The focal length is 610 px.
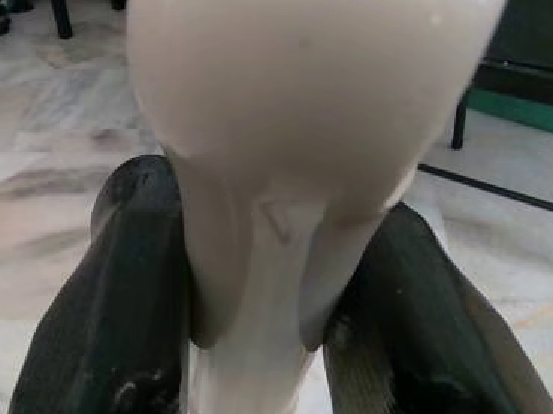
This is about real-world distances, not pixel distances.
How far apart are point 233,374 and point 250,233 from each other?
0.036 m

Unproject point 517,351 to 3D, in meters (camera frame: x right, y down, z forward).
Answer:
(0.024, 0.015, 0.067)

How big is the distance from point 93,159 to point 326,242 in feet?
4.245

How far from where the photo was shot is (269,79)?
0.060 metres

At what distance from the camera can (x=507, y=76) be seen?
0.794 meters

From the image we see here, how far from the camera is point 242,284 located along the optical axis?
7.0 centimetres

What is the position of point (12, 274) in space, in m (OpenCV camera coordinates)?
(-0.457, 0.117, 1.026)

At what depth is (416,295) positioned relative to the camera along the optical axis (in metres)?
0.067

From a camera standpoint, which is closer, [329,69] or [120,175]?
[329,69]

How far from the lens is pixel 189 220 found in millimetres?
69

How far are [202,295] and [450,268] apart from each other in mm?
29

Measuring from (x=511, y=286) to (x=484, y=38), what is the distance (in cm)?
104.6

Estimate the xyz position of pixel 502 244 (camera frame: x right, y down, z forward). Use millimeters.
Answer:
(386, 61, 1110)

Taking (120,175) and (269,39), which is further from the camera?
(120,175)

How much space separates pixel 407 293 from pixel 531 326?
996mm

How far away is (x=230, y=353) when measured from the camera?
8.5 cm

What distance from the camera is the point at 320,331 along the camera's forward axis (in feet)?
0.277

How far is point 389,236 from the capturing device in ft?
0.248

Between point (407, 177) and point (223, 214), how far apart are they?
0.019 m

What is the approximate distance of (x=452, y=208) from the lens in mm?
1183
